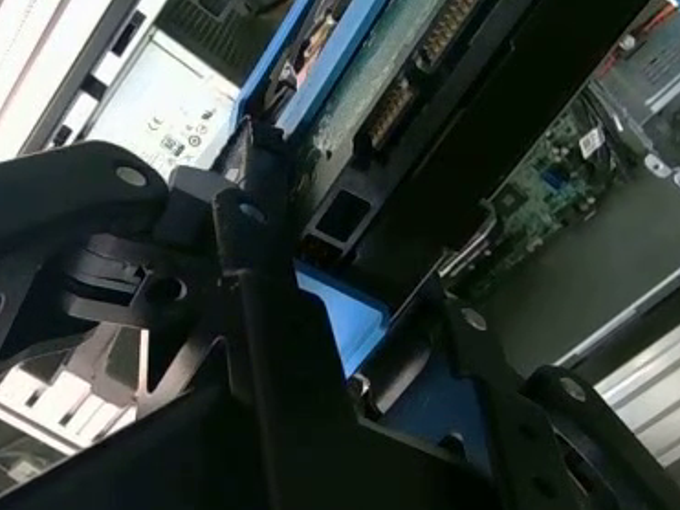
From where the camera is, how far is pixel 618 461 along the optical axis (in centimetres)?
11.2

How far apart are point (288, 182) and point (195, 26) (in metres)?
0.292

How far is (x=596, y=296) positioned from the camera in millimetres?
484

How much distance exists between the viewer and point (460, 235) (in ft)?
0.420

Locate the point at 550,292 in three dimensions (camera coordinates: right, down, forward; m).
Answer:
(0.151, 0.027, 0.538)

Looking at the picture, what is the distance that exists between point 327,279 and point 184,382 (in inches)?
1.62

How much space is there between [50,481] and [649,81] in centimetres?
42.1

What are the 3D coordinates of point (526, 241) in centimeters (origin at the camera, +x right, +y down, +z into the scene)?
(14.7, -1.1, 59.0)

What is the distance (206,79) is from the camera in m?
0.380

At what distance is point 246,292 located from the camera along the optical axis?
9.2 centimetres

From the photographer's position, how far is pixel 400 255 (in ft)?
0.425

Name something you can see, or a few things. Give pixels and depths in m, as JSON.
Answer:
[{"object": "disk", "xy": [503, 2], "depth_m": 0.109}]

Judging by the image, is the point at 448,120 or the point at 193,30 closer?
the point at 448,120

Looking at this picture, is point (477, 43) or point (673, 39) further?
point (673, 39)

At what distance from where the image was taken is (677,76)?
39.8 cm

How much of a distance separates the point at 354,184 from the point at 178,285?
1.32 inches

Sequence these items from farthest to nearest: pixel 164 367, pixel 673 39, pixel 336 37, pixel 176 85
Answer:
pixel 673 39 → pixel 176 85 → pixel 336 37 → pixel 164 367

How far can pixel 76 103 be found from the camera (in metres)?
0.376
